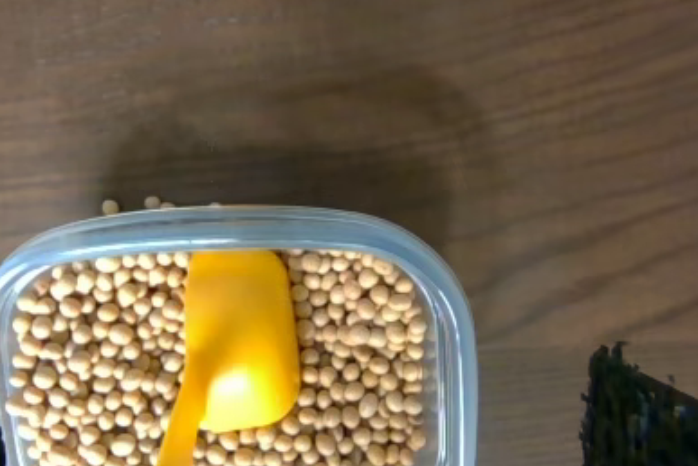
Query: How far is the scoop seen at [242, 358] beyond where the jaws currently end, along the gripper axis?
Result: Depth-wise, along the approach, the scoop seen at [242, 358] lies in front of the fingers by 7.6 cm.
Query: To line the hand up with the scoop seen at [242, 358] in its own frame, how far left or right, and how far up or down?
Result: To line the gripper up with the scoop seen at [242, 358] in its own frame, it should move 0.9 cm to the left and 4.3 cm down.
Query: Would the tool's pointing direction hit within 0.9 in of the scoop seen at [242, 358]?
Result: No.
